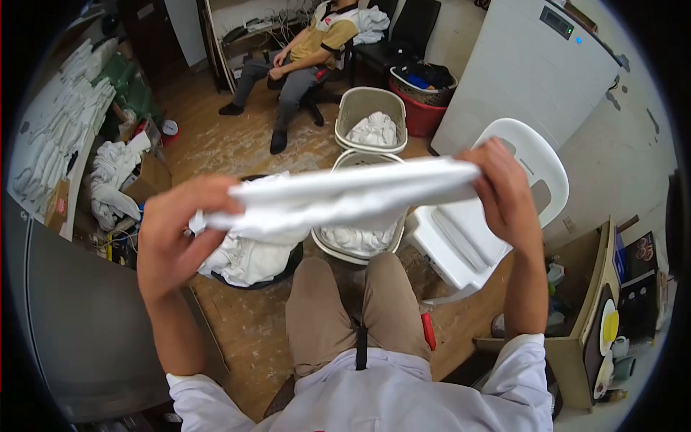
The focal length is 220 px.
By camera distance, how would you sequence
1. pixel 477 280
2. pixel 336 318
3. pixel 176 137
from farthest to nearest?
pixel 176 137
pixel 477 280
pixel 336 318

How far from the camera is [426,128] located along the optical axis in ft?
4.383

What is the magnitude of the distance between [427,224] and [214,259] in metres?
0.756

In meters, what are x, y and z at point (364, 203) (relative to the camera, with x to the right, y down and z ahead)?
(0.014, -0.017, 0.170)

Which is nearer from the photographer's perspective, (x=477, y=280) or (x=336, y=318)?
(x=336, y=318)

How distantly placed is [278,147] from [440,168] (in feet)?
4.344

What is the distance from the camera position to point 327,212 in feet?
0.536

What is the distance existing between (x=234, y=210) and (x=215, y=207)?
0.050 feet

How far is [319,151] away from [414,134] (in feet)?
2.283

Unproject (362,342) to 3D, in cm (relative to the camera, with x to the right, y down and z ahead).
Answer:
(4.0, 28.5, 48.0)

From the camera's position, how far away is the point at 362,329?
0.516 meters

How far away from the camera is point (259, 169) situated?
1273mm

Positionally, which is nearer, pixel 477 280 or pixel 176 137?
pixel 477 280

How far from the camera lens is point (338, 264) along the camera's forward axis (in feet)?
3.602

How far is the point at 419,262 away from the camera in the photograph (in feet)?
3.585

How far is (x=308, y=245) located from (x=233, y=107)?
4.479 feet

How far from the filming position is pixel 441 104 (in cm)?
119.3

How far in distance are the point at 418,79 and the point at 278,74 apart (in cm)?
81.6

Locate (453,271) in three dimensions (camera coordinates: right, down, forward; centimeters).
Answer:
(37.4, 16.5, 69.8)

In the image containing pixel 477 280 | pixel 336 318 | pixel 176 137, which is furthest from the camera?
pixel 176 137

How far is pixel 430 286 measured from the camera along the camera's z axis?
1.041 m

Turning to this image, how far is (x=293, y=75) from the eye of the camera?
97.0 centimetres
